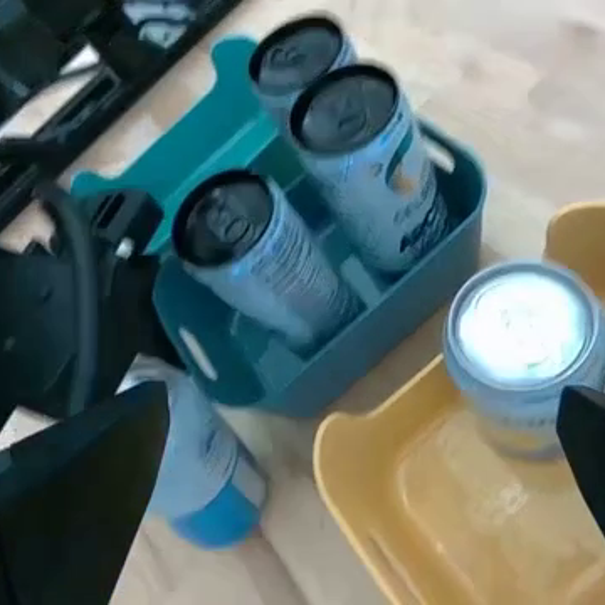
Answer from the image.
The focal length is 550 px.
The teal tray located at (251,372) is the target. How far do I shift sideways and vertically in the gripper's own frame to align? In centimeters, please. Left 5.6 cm, down 12.6 cm
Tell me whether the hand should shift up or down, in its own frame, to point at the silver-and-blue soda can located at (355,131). Up
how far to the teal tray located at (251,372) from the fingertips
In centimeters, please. Around 28.9 cm
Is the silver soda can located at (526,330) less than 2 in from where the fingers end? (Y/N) N
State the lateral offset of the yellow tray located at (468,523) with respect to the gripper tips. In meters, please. Right 0.074 m
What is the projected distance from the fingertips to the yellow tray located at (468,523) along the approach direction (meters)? Around 0.141 m
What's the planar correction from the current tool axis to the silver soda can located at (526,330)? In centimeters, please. Right 7.1 cm, down 2.7 cm
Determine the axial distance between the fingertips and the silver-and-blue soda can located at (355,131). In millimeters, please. Around 160 mm
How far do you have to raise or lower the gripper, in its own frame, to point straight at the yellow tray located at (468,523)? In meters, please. Down 0.160 m
